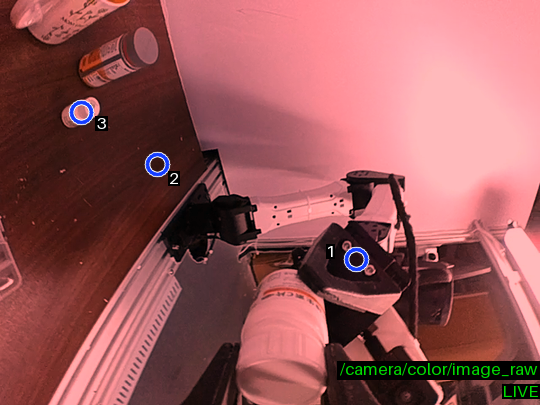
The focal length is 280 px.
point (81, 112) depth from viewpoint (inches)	10.5
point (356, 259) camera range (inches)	6.7
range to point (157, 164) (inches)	18.9
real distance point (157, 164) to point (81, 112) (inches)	8.6
